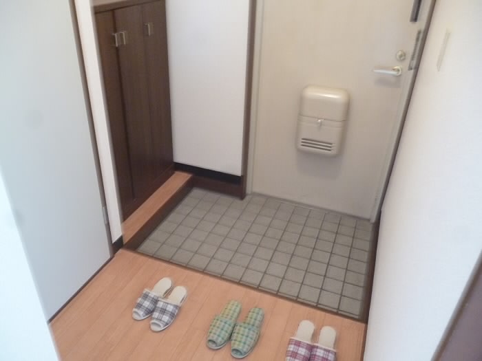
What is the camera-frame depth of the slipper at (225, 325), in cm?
162.7
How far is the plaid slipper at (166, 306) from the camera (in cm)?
169.0
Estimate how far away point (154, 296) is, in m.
1.707
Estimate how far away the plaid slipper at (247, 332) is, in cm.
160.1
